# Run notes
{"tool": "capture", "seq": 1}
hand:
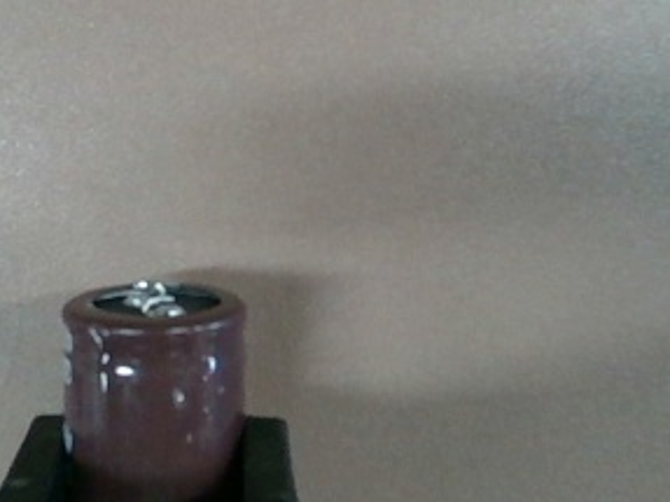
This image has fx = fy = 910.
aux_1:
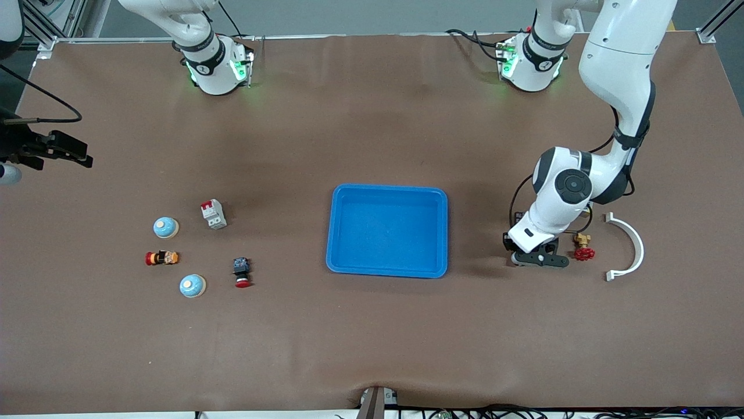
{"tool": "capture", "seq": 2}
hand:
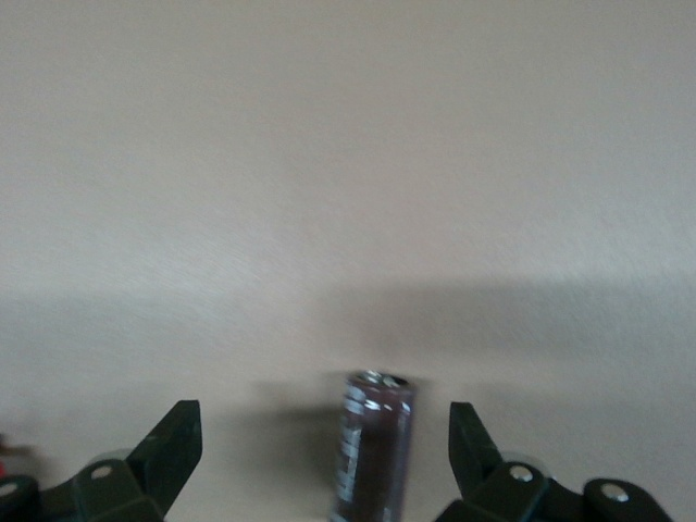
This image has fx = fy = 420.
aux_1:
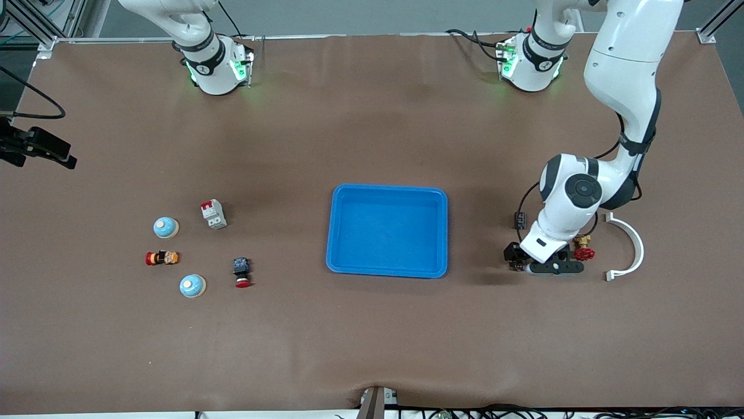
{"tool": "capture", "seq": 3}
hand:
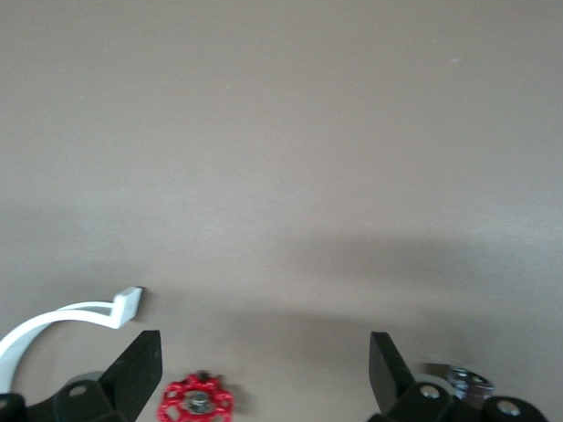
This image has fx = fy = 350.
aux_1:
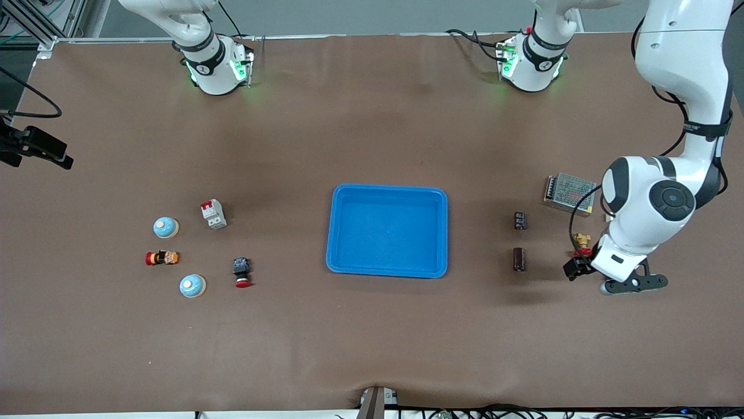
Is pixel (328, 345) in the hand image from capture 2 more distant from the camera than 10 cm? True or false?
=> true
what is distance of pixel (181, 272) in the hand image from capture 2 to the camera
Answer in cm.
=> Depth: 19.4 cm.
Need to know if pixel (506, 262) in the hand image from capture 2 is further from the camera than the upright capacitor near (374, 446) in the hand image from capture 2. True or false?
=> true
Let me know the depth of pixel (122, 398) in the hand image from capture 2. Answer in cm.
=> 19.1 cm from the camera.
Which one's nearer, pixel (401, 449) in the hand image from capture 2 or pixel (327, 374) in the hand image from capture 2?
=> The closer one is pixel (401, 449) in the hand image from capture 2.
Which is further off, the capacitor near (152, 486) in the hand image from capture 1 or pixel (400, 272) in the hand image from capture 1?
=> Pixel (400, 272) in the hand image from capture 1 is further.
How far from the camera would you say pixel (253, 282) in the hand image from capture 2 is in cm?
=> Somewhere near 19.2 cm.
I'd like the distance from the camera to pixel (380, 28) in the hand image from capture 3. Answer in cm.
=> It's 27.7 cm away.
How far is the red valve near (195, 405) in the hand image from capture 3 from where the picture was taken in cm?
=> Around 23.8 cm.
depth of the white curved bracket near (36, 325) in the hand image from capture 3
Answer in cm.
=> 26.1 cm.
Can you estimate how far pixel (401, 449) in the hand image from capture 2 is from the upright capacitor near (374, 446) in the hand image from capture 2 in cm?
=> Approximately 1.2 cm.
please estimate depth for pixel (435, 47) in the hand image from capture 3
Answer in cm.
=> 27.2 cm from the camera.
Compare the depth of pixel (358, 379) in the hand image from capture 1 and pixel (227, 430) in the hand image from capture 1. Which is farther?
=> Pixel (358, 379) in the hand image from capture 1 is the farther one.
